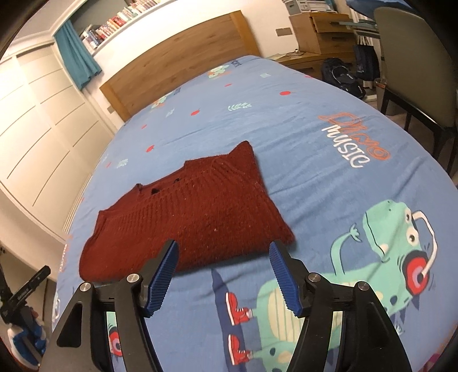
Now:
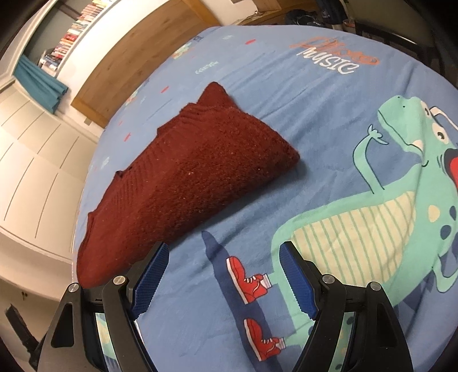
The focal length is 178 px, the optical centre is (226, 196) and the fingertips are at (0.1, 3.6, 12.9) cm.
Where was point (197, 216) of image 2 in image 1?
[212, 260]
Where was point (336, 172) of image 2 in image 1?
[316, 255]
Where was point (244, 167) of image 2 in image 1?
[255, 240]
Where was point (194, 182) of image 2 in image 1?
[217, 238]
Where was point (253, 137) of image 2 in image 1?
[267, 220]
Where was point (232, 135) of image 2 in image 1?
[252, 212]
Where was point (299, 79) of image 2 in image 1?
[316, 161]
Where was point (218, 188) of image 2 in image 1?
[234, 248]
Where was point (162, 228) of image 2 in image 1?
[183, 261]
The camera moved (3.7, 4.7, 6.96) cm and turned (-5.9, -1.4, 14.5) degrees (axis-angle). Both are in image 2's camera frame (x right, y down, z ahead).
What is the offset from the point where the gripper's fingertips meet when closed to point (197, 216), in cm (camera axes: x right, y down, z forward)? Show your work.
Match in image 1: (212, 260)
Lens distortion: small
Corrected for the turn = (212, 260) rotated by (5.9, 1.4, -14.5) degrees = (230, 241)
Shift in x = 230 - 197 = 33 px
Pixels from centre = 230 - 226 = 4 px
Depth = (focal length × move right - pixels from centre × move ahead) / shift = (178 × 3.7 - 4 × 6.96) / 33 = (658.6 - 27.84) / 33 = 630.76 / 33 = 19.1 cm
Right of the camera = (x - centre x) × depth / focal length = (197 - 226) × 19.1 / 178 = -3.1 cm
Down from the camera = (y - centre y) × depth / focal length = (216 - 196) × 19.1 / 178 = 2.1 cm
From the fingertips = (right, down, depth) - fingertips = (-3.1, 2.1, 19.1) - (0.1, 3.6, 12.9) = (-3.2, -1.5, 6.2) cm
If I closed now, would that point be between the fingertips? no
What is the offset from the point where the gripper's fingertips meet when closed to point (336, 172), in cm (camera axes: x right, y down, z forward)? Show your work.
Match in image 1: (316, 255)
Lens distortion: too large to triangulate
Estimated depth ≈ 14.1 cm
Right of the camera ≈ 10.3 cm
Down from the camera ≈ -2.2 cm
From the fingertips = (right, down, depth) - fingertips = (10.3, -2.2, 14.1) - (0.1, 3.6, 12.9) = (10.2, -5.8, 1.2) cm
If I closed now, would that point be between the fingertips? no
